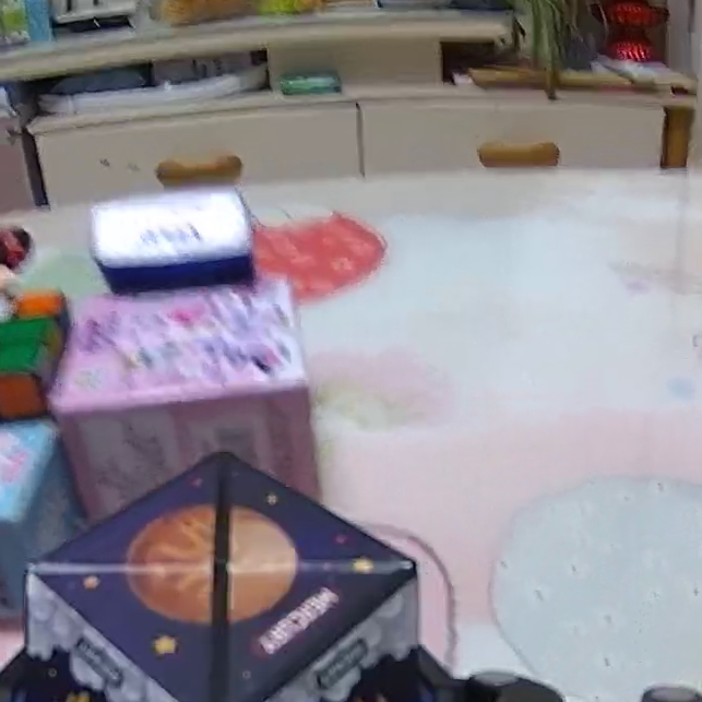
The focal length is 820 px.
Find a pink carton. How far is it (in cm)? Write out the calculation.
Position in the image: (178, 383)
Edges: (53, 411), (309, 385)
Size in the image = √((309 - 53)² + (411 - 385)²) = 257 px
True size ≈ 6.2 cm
Distance from the camera = focal length · true size / size in the image = 820 · 6.2 / 257 = 19.8 cm
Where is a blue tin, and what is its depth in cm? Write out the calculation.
Position in the image: (175, 233)
Edges: (90, 249), (252, 233)
Size in the image = √((252 - 90)² + (249 - 233)²) = 163 px
True size ≈ 4.8 cm
Distance from the camera = focal length · true size / size in the image = 820 · 4.8 / 163 = 24.1 cm
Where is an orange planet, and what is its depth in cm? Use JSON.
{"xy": [222, 589], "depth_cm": 10.1}
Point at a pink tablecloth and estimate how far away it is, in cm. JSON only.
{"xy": [614, 394], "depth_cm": 24.6}
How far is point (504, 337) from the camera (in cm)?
28.2
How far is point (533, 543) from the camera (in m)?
0.198
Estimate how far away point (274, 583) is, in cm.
10.1
